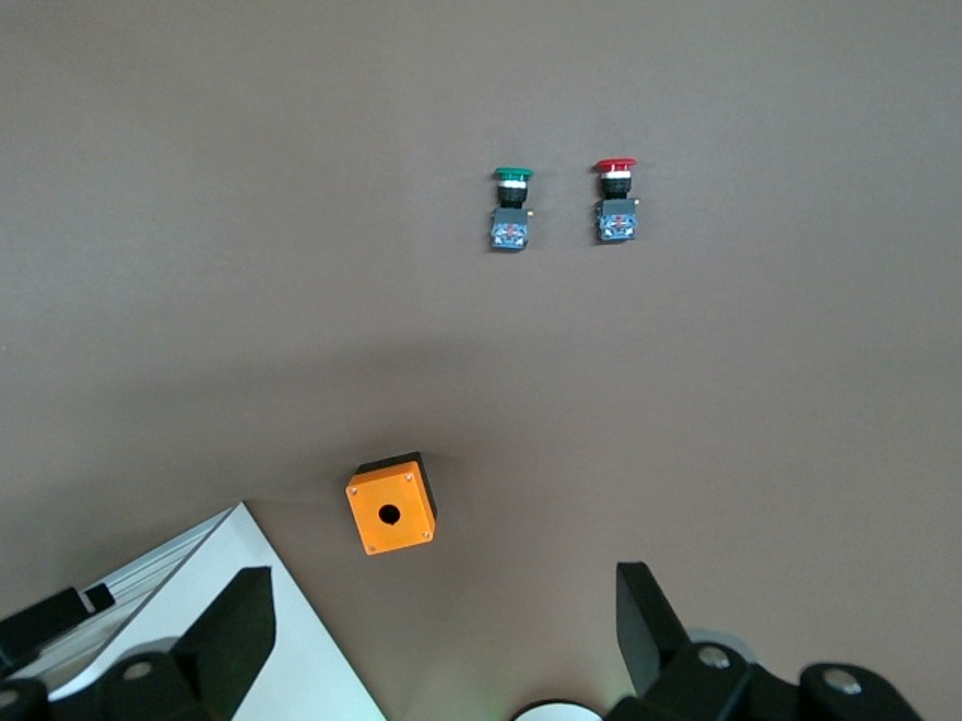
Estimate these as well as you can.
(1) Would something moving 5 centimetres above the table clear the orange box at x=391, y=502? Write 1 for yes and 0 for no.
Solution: 0
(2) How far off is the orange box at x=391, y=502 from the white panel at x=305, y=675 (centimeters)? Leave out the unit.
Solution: 20.7
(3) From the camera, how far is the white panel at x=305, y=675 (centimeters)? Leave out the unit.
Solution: 60.3
